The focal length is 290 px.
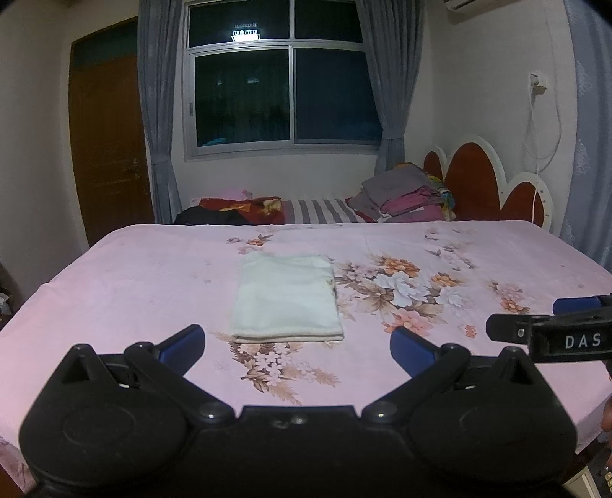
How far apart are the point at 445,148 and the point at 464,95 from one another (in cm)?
48.3

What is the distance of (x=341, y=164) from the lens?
7.230ft

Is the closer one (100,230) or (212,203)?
(212,203)

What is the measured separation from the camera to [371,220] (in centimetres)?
174.3

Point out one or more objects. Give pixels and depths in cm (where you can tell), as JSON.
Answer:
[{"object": "striped cloth", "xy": [318, 210], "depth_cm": 199.5}, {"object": "pink floral bedsheet", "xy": [153, 276], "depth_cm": 60.5}, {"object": "wooden door", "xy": [111, 145], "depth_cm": 188.2}, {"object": "small white garment", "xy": [287, 297], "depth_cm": 50.5}, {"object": "window", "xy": [283, 88]}]

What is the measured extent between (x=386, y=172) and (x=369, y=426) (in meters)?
2.18

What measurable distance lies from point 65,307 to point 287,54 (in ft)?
7.39

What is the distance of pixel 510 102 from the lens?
1.09 metres

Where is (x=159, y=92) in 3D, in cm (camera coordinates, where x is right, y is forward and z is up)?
(-105.8, 167.5, 125.8)

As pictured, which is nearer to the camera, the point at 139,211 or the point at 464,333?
the point at 464,333

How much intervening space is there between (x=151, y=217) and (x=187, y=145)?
66.6cm

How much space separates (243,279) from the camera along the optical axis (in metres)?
0.56

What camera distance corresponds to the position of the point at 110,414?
0.05 m

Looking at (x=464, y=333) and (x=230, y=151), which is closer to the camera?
(x=464, y=333)

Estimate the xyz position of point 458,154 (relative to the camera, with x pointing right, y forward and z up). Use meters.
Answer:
(1.091, 1.638, 0.729)

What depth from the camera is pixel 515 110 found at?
1.08 metres

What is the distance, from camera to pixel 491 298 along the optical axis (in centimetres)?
52.6

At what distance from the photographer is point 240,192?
2.20 metres
